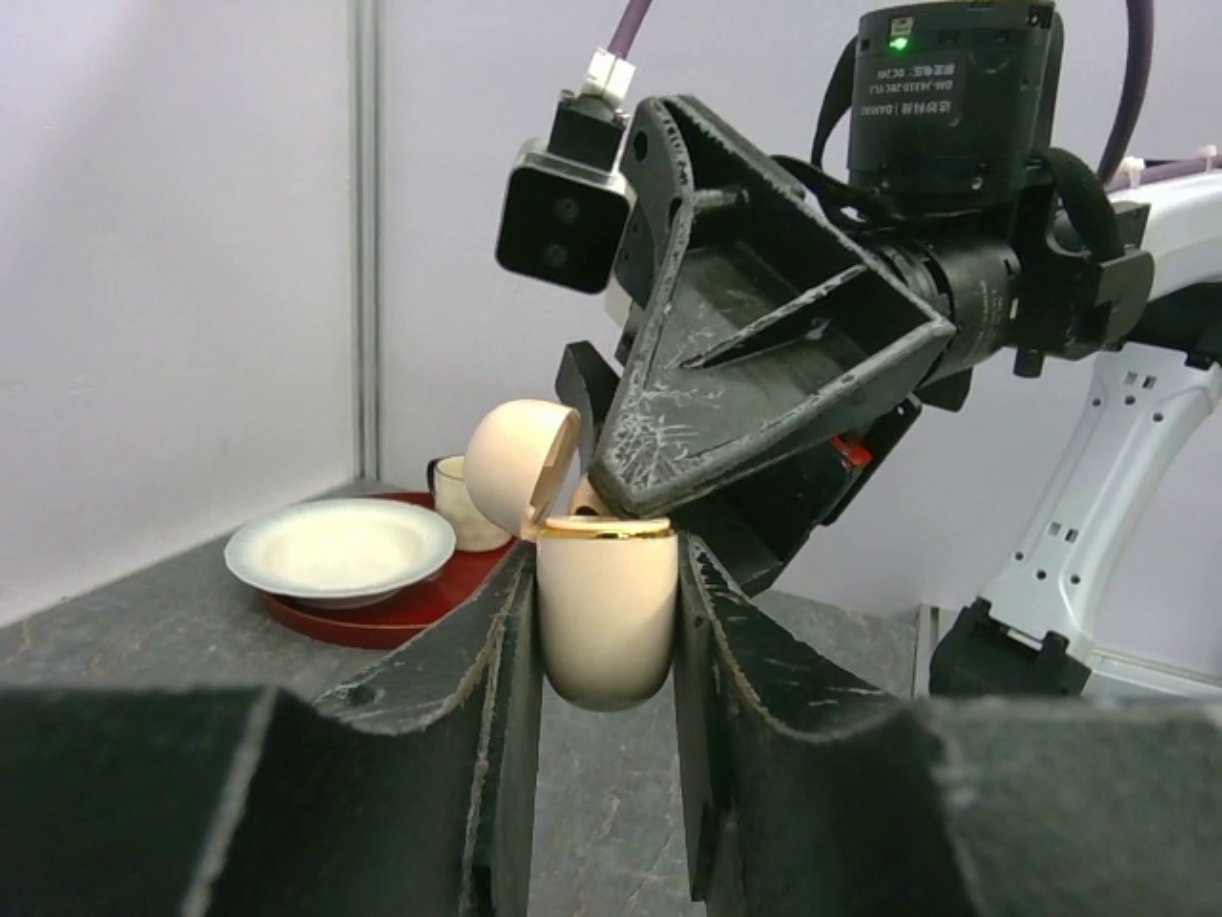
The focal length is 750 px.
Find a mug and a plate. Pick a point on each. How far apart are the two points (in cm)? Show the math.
Mug: at (451, 511), depth ≈ 79.0 cm
Plate: at (329, 553), depth ≈ 74.4 cm
Offset in the image plane ≈ 11.9 cm
Depth offset = 79.0 - 74.4 = 4.6 cm
Straight-line distance = √(offset in the image plane² + depth offset²) = √(11.9² + 4.6²) = 12.8 cm
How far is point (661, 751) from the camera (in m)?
0.550
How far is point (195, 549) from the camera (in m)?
0.765
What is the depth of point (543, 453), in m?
0.114
